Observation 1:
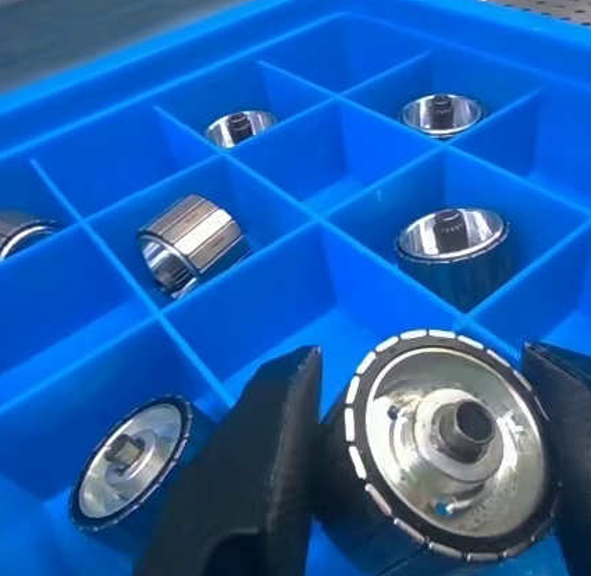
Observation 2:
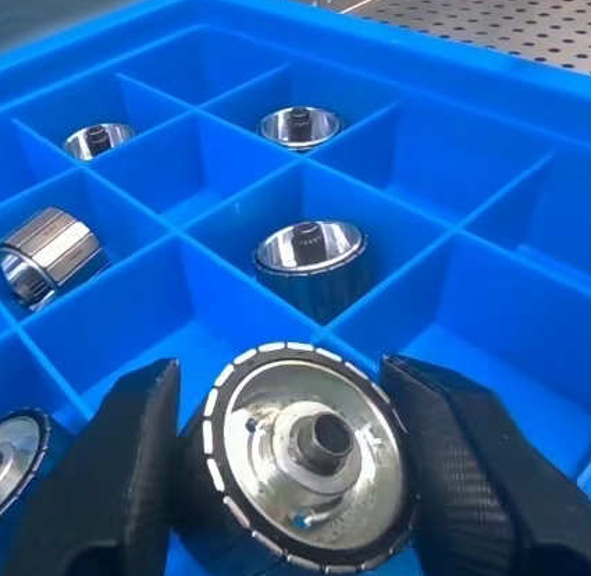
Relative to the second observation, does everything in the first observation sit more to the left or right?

right

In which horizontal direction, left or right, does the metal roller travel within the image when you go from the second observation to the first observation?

right

